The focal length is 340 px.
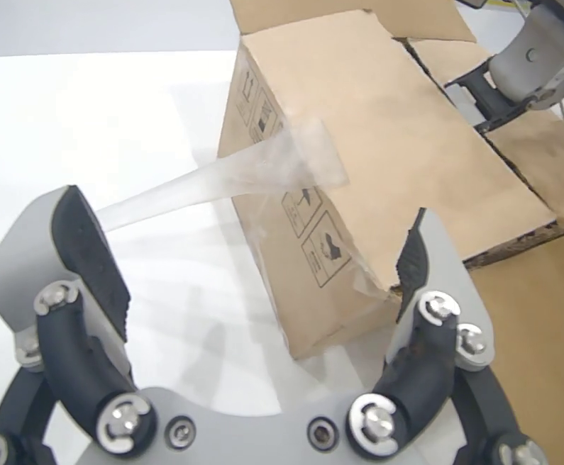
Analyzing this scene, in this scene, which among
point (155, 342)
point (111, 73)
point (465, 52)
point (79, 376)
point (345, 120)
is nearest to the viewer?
point (79, 376)

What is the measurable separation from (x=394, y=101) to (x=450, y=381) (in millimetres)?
212

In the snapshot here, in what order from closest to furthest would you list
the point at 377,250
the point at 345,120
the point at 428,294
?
the point at 428,294, the point at 377,250, the point at 345,120

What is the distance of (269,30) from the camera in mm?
263

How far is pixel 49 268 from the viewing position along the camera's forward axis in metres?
0.079

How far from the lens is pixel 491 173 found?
228 mm

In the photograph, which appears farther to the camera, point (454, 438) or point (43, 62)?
point (43, 62)

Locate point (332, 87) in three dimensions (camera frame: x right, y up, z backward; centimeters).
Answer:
(3.7, 10.6, -24.1)

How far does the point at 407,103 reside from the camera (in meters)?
0.243

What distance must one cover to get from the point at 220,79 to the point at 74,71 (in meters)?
0.200

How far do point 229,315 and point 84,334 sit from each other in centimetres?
24.5

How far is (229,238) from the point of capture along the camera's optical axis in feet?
1.151

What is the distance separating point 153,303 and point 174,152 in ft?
0.597

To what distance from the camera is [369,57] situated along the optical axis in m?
0.261

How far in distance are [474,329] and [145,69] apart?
1.627ft

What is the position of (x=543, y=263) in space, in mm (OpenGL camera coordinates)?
(156, -18, -213)

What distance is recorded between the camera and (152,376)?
0.888ft

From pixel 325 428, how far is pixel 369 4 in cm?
39.5

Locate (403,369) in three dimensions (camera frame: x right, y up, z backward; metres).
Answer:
(0.026, -0.030, -0.079)

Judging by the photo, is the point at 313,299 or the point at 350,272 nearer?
the point at 350,272

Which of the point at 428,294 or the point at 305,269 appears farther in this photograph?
the point at 305,269

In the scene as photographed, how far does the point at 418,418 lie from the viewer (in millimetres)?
70

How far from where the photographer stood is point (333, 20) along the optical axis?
277 millimetres
